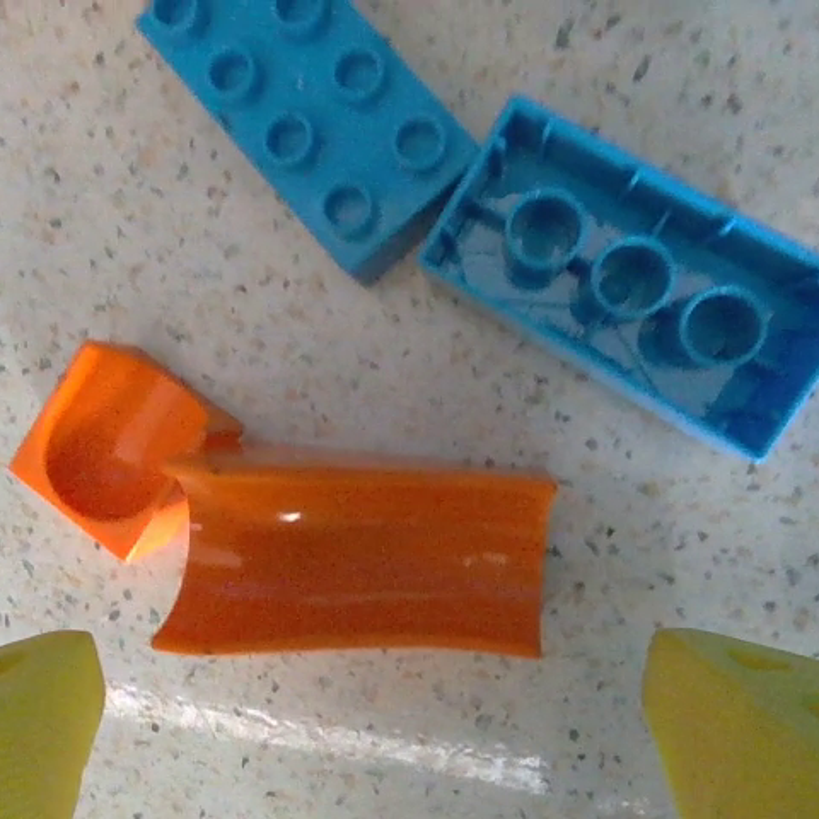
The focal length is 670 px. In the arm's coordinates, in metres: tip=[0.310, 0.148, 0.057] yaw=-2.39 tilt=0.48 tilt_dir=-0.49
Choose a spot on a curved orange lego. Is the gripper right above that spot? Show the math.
Curved orange lego: at (350, 555)
Going straight down, the gripper lands at: (393, 613)
Offset right in the picture ≈ -0.007 m
Offset up in the picture ≈ 0.010 m
Picture right, in the arm's axes = (cos(yaw), sin(yaw)) = (cos(-2.39), sin(-2.39)) = (-0.731, -0.683)
Picture up, in the arm's axes = (-sin(yaw), cos(yaw)) = (0.683, -0.731)
Move = offset right * picture right + offset up * picture up = -0.007 * (-0.731, -0.683) + 0.010 * (0.683, -0.731) = (0.012, -0.003) m
Goal = tip + move = (0.310, 0.148) + (0.012, -0.003) = (0.322, 0.145) m
Length of the move = sqrt(0.012^2 + (-0.003)^2) = 0.012 m
Lined up (within 0.02 m)? 0.012 < 0.02, so yes
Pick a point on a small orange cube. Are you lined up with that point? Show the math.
Small orange cube: at (113, 447)
Going straight down, the gripper lands at: (393, 613)
Offset right in the picture ≈ -0.057 m
Offset up in the picture ≈ 0.029 m
Picture right, in the arm's axes = (cos(yaw), sin(yaw)) = (cos(-2.39), sin(-2.39)) = (-0.731, -0.683)
Picture up, in the arm's axes = (-sin(yaw), cos(yaw)) = (0.683, -0.731)
Move = offset right * picture right + offset up * picture up = -0.057 * (-0.731, -0.683) + 0.029 * (0.683, -0.731) = (0.061, 0.018) m
Goal = tip + move = (0.310, 0.148) + (0.061, 0.018) = (0.371, 0.166) m
Length of the move = sqrt(0.061^2 + 0.018^2) = 0.064 m
Lined up (within 0.02 m)? 0.064 >= 0.02, so no
